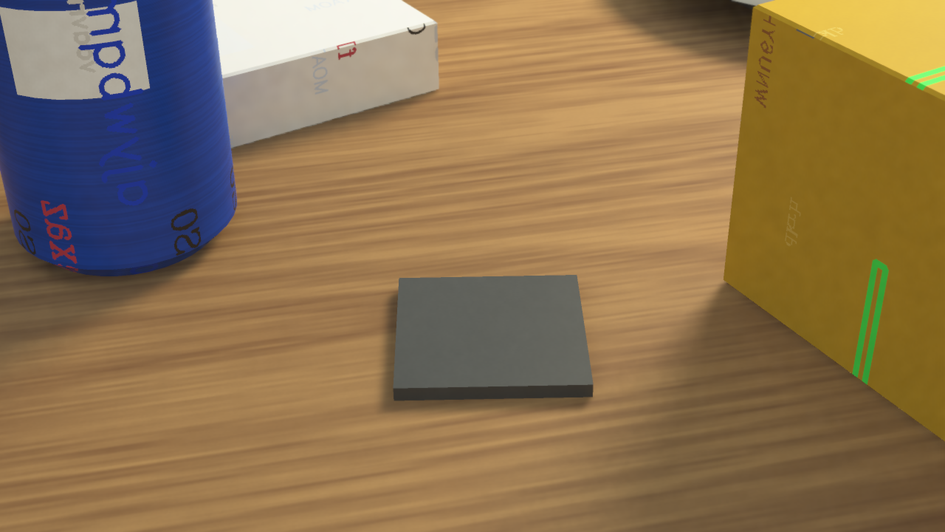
Operator: ok so the box at (319, 60) and the tile at (490, 338), which one is further away from the camera in this shot
Options: the box | the tile
Robot: the box
Operator: is the surface at (926, 261) behind the surface at (542, 292) depth-wise
Options: No | Yes
Robot: No
Operator: I'd like to know how much farther the surface at (240, 173) is than the surface at (816, 167) from where the camera is.
Options: 9.9 centimeters | 6.6 centimeters | 4.3 centimeters | 15.1 centimeters
Robot: 9.9 centimeters
Operator: How far is the surface at (812, 83) away from the tile at (490, 338)?
Options: 9.8 centimeters | 4.5 centimeters
Robot: 9.8 centimeters
Operator: Tell me the distance from the camera to the surface at (528, 337).
Options: 16.4 centimeters | 47.8 centimeters | 33.5 centimeters | 23.4 centimeters
Robot: 33.5 centimeters
Operator: Please report the distance between the lens and the surface at (812, 83).
Options: 30.8 centimeters | 10.8 centimeters | 52.1 centimeters | 18.2 centimeters
Robot: 30.8 centimeters
Operator: Is the separation between the surface at (85, 15) and the camera under 20 centimeters?
Options: Yes | No
Robot: No
